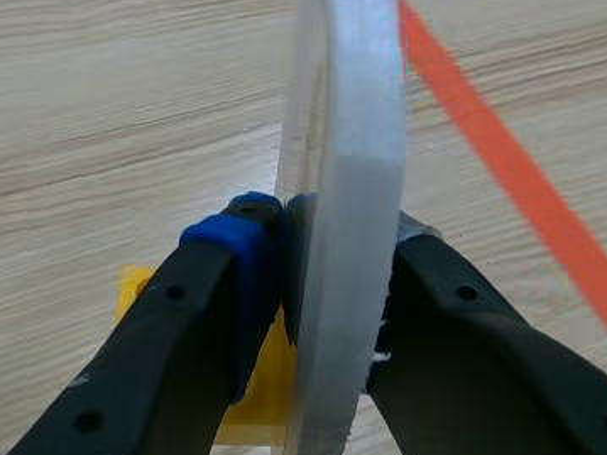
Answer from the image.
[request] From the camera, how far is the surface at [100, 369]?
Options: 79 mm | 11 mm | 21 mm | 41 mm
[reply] 79 mm
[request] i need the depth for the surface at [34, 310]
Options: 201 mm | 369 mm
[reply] 201 mm
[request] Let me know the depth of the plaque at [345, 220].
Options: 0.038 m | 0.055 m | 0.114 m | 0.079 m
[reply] 0.079 m
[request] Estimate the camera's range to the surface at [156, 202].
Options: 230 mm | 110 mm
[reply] 230 mm
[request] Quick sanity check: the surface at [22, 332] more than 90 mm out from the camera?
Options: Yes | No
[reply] Yes
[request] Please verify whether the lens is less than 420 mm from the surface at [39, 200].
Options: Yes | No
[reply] Yes
